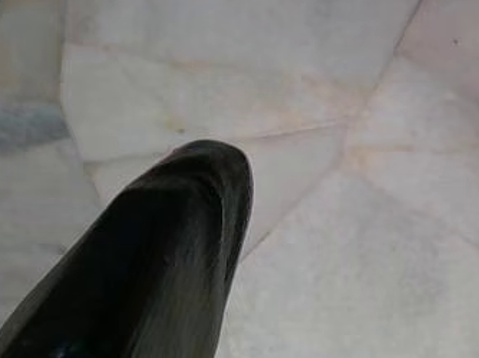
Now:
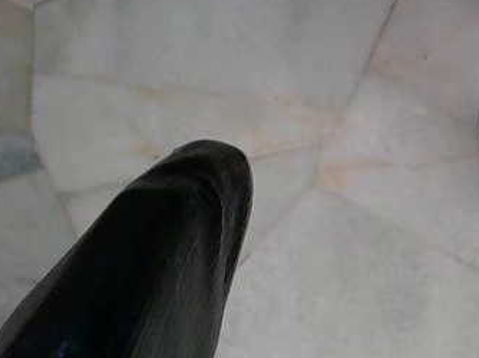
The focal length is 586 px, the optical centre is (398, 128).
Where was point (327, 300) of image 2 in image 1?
[346, 281]
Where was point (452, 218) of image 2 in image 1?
[475, 205]
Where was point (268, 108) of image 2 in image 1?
[295, 86]
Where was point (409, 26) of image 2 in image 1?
[441, 10]
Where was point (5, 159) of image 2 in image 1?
[33, 126]
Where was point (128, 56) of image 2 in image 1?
[158, 28]
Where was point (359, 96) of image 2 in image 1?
[387, 79]
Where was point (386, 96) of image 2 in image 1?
[414, 80]
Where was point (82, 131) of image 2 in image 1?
[109, 101]
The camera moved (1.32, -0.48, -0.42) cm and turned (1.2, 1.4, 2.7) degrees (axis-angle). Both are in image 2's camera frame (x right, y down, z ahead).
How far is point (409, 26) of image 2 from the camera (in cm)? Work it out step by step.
In image 1: (441, 10)
Lens distortion: small
Without the rotation = (441, 10) rotated by (-1.2, -1.4, -2.7) degrees = (421, 21)
Shift in x = 421 - 409 = 12 px
Pixels from centre = 421 - 398 = 23 px
Depth = (focal length * move right - pixels from centre * move ahead) / shift = (586 * 1.32 - 23 * (-0.42)) / 12 = (773.52 - (-9.66)) / 12 = 783.18 / 12 = 65.3 cm
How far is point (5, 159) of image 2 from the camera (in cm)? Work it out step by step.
In image 1: (33, 126)
Lens distortion: too large to triangulate
Depth by eye ≈ 72.0 cm
